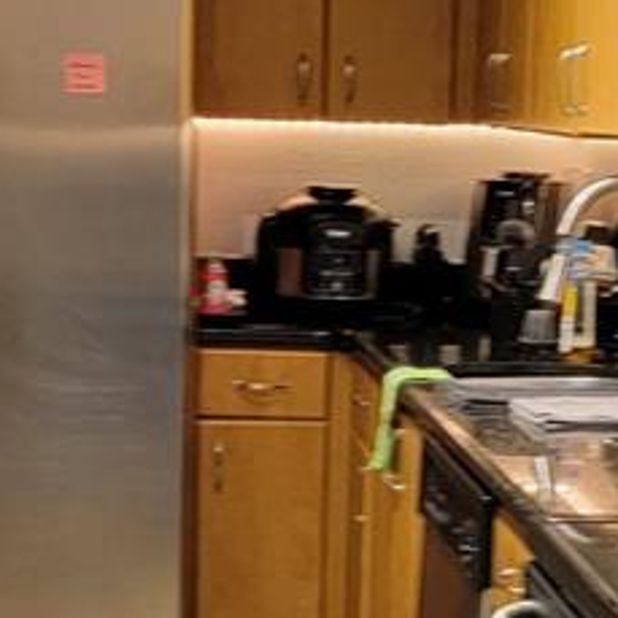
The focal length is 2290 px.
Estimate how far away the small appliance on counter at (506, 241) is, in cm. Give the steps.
Opposite edges: (511, 169), (511, 289)
Physical size ≈ 27.2 cm
Apparent size = 289 - 169 = 120 px
Distance = focal length · physical size / apparent size = 2290 · 27.2 / 120 = 519.1 cm
